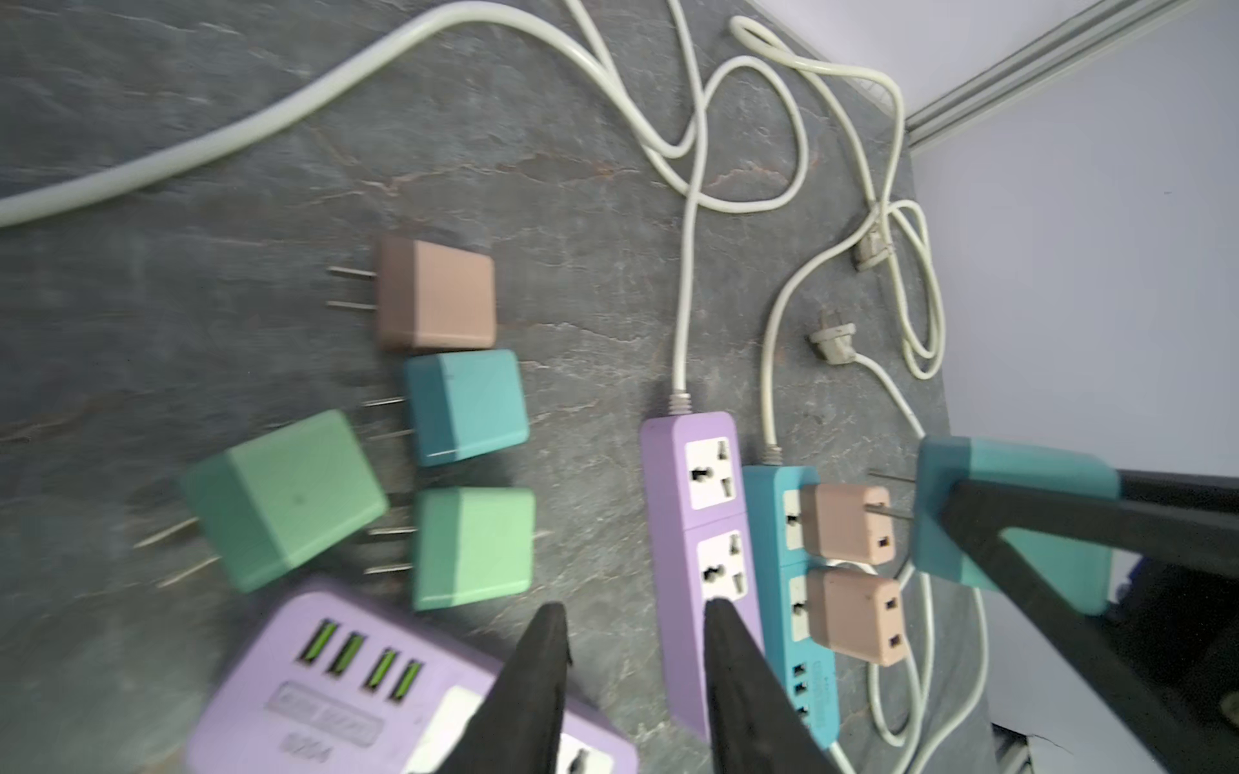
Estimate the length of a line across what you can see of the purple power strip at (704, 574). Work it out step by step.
Actual size ≈ 5.6 cm
Opposite edges: (655, 580), (753, 570)
Apparent size = √((753 − 655)² + (580 − 570)²) = 99 px
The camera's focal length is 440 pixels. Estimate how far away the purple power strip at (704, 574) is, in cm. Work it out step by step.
Distance = focal length × actual size / apparent size = 440 × 5.6 / 99 = 24.9 cm
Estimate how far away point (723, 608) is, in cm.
8.9
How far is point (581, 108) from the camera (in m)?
0.268
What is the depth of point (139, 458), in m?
0.144
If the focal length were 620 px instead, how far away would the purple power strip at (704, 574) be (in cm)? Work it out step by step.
Distance = focal length × actual size / apparent size = 620 × 5.6 / 99 = 35.1 cm
